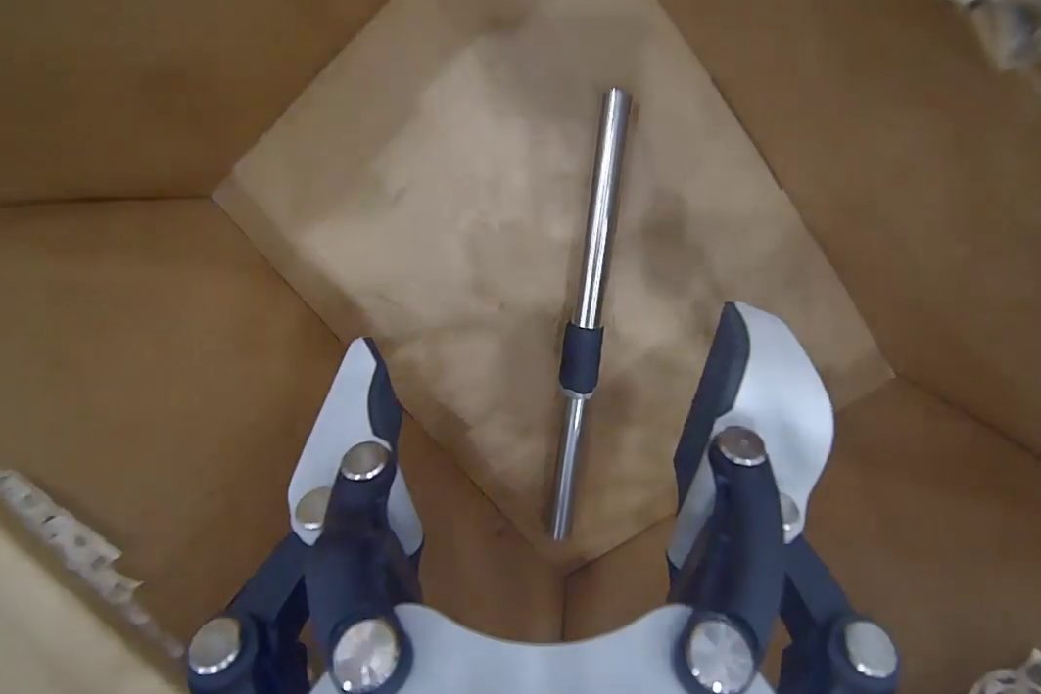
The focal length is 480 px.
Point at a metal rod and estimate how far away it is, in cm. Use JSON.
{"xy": [602, 206], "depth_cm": 21.4}
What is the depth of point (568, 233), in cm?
23.2
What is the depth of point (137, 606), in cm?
12.1
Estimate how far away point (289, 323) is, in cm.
23.2
